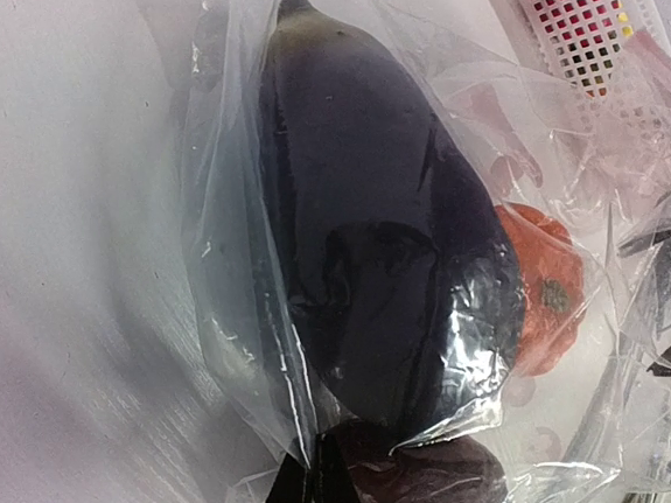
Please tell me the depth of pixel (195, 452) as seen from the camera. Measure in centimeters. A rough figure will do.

Around 13 centimeters.

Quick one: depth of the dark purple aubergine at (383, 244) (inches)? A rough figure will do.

The depth is 4 inches.

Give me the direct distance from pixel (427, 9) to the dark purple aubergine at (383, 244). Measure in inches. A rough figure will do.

7 inches or so.

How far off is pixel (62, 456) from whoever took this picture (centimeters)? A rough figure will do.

Its depth is about 10 centimeters.

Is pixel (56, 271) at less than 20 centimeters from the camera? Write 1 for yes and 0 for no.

1

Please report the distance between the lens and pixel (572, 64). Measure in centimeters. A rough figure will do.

I'd estimate 27 centimeters.

